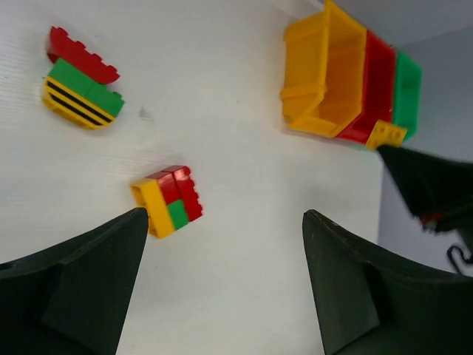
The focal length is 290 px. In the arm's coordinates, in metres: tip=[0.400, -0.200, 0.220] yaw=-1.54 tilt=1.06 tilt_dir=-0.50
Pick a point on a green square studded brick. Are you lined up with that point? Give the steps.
Green square studded brick: at (176, 210)
Spot straight below the gripper: (100, 194)
Offset right in the image ≈ 0.070 m
Offset up in the image ≈ -0.019 m
Image right, in the arm's axes = (cos(yaw), sin(yaw)) = (cos(-1.54), sin(-1.54)) = (0.031, -1.000)
Image up, in the arm's axes = (-sin(yaw), cos(yaw)) = (1.000, 0.031)
Move = offset right · image right + offset up · image up = 0.070 · (0.031, -1.000) + (-0.019) · (1.000, 0.031) = (-0.017, -0.071) m
Goal = tip + move = (0.400, -0.200) + (-0.017, -0.071) = (0.383, -0.271) m
Distance to move = √((-0.017)² + (-0.071)²) = 0.073 m
Lined up (within 0.02 m)? 0.073 ≥ 0.02, so no
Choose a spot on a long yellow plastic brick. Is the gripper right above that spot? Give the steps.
Long yellow plastic brick: at (145, 188)
Spot straight below the gripper: (100, 194)
Offset right in the image ≈ 0.035 m
Offset up in the image ≈ 0.006 m
Image right, in the arm's axes = (cos(yaw), sin(yaw)) = (cos(-1.54), sin(-1.54)) = (0.031, -1.000)
Image up, in the arm's axes = (-sin(yaw), cos(yaw)) = (1.000, 0.031)
Move = offset right · image right + offset up · image up = 0.035 · (0.031, -1.000) + 0.006 · (1.000, 0.031) = (0.007, -0.035) m
Goal = tip + move = (0.400, -0.200) + (0.007, -0.035) = (0.407, -0.235) m
Distance to move = √(0.007² + (-0.035)²) = 0.036 m
Lined up (within 0.02 m)? 0.036 ≥ 0.02, so no
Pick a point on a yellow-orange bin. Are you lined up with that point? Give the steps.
Yellow-orange bin: at (326, 44)
Spot straight below the gripper: (100, 194)
Offset right in the image ≈ 0.274 m
Offset up in the image ≈ 0.205 m
Image right, in the arm's axes = (cos(yaw), sin(yaw)) = (cos(-1.54), sin(-1.54)) = (0.031, -1.000)
Image up, in the arm's axes = (-sin(yaw), cos(yaw)) = (1.000, 0.031)
Move = offset right · image right + offset up · image up = 0.274 · (0.031, -1.000) + 0.205 · (1.000, 0.031) = (0.213, -0.268) m
Goal = tip + move = (0.400, -0.200) + (0.213, -0.268) = (0.613, -0.468) m
Distance to move = √(0.213² + (-0.268)²) = 0.342 m
Lined up (within 0.02 m)? 0.342 ≥ 0.02, so no
